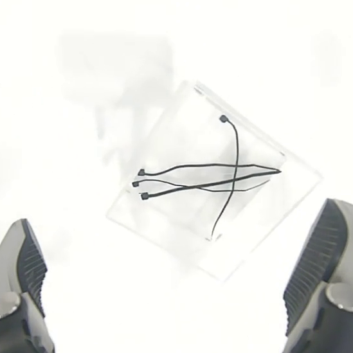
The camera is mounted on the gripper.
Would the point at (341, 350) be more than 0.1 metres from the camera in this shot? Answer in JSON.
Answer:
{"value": false}
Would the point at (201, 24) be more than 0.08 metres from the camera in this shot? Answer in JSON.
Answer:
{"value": true}
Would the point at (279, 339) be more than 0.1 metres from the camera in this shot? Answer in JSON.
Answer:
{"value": true}
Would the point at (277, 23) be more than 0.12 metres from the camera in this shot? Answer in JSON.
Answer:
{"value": true}
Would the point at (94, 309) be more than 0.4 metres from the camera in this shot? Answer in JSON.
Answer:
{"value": false}
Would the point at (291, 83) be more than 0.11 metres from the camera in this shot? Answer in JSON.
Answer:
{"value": true}
